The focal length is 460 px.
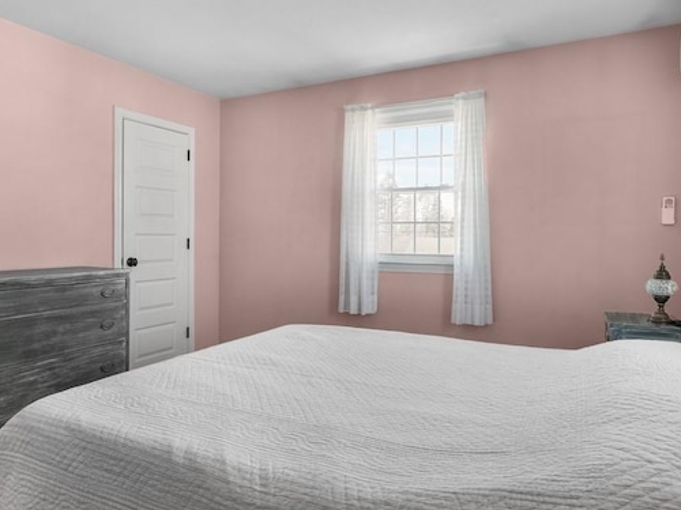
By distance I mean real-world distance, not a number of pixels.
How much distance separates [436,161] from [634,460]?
335 cm

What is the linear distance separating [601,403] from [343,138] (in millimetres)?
3488

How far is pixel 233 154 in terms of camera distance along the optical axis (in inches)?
191

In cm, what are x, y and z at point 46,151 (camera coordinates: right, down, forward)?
(-215, -76, 344)

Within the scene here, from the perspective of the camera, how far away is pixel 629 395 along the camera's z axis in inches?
42.8

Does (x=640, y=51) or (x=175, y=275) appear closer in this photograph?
(x=640, y=51)

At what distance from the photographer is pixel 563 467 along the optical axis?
35.1 inches

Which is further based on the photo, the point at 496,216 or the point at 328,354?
the point at 496,216

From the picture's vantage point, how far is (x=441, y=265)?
384cm

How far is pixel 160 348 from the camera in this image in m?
4.32

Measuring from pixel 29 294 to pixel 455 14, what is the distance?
3.10 metres

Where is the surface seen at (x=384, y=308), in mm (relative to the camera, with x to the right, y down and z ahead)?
(395, 466, 4078)

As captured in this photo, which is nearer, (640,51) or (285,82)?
(640,51)

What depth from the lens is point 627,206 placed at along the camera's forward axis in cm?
315

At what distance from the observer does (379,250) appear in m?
4.13

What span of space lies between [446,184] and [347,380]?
104 inches

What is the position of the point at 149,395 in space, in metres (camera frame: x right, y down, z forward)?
(-0.60, 0.44, 1.48)

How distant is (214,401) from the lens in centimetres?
143

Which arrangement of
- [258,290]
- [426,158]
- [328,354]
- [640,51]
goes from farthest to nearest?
[258,290]
[426,158]
[640,51]
[328,354]

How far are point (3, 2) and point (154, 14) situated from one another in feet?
2.95

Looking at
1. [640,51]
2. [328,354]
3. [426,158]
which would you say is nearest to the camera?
[328,354]

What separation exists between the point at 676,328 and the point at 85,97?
172 inches

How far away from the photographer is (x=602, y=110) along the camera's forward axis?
3211 millimetres
